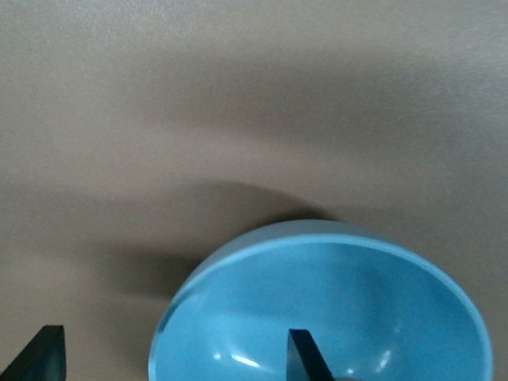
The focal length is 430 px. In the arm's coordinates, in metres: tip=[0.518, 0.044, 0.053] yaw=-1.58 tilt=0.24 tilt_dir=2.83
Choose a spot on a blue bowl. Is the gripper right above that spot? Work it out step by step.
Blue bowl: at (390, 321)
Going straight down, the gripper lands at: (183, 317)
Offset right in the image ≈ 0.098 m
Offset up in the image ≈ -0.015 m
Image right, in the arm's axes = (cos(yaw), sin(yaw)) = (cos(-1.58), sin(-1.58)) = (-0.009, -1.000)
Image up, in the arm's axes = (-sin(yaw), cos(yaw)) = (1.000, -0.009)
Move = offset right × image right + offset up × image up = 0.098 × (-0.009, -1.000) + (-0.015) × (1.000, -0.009) = (-0.016, -0.098) m
Goal = tip + move = (0.518, 0.044) + (-0.016, -0.098) = (0.502, -0.054) m
Length of the move = √((-0.016)² + (-0.098)²) = 0.099 m
Lined up (within 0.02 m)? 0.099 ≥ 0.02, so no
